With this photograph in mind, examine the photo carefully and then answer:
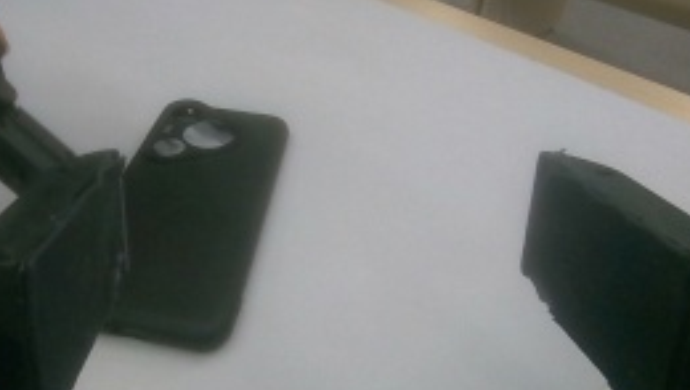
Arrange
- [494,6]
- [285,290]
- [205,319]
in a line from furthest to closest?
[494,6] → [285,290] → [205,319]

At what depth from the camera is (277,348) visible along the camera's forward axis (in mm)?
235

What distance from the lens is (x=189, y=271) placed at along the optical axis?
0.24m

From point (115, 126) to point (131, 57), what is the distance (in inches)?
3.56

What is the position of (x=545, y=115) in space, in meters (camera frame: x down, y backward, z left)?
(-0.055, -0.405, -0.133)

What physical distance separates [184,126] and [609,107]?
11.59 inches

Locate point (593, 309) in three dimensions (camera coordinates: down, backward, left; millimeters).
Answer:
(16, -90, -35)

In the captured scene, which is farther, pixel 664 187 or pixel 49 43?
pixel 49 43

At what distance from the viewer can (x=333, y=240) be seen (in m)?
0.29

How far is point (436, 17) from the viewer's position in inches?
22.39

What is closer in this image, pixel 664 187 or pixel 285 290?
pixel 285 290

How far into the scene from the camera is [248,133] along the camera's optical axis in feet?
1.07

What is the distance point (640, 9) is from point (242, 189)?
1.65 m

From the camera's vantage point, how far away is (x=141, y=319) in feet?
0.72

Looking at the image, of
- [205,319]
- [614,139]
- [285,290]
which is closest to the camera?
[205,319]

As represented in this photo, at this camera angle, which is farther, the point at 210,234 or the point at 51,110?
the point at 51,110

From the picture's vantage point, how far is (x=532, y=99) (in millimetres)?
419

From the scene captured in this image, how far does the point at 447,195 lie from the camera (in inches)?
12.77

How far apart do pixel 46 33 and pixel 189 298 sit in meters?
0.30

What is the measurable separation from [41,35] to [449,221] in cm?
33.1

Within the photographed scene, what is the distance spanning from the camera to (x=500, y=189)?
335mm

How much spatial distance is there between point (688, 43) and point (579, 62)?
136.6 cm

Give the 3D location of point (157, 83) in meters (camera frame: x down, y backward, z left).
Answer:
(-0.076, -0.377, 0.128)
